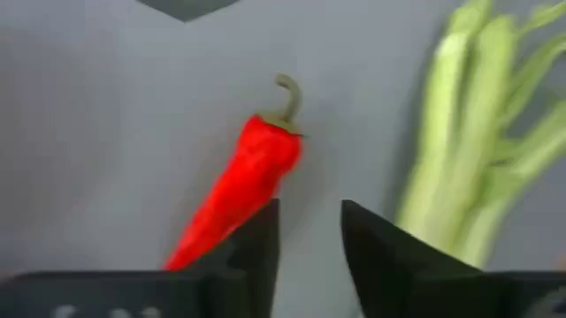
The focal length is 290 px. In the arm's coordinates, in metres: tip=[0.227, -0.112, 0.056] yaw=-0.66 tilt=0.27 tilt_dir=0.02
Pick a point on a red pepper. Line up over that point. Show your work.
Red pepper: at (268, 145)
Spot straight below the gripper: (284, 180)
Error right in the image ~ -0.013 m
Error up in the image ~ 0.023 m
Image right, in the arm's axes = (cos(yaw), sin(yaw)) = (cos(-0.66), sin(-0.66)) = (0.790, -0.613)
Image up, in the arm's axes = (-sin(yaw), cos(yaw)) = (0.613, 0.790)
Move = error right * image right + error up * image up = -0.013 * (0.790, -0.613) + 0.023 * (0.613, 0.790) = (0.004, 0.026) m
New position = tip + move = (0.227, -0.112) + (0.004, 0.026) = (0.231, -0.086) m
Distance to move = sqrt(0.004**2 + 0.026**2) = 0.026 m
Lined up before the move (within 0.02 m)? 0.026 >= 0.02, so no
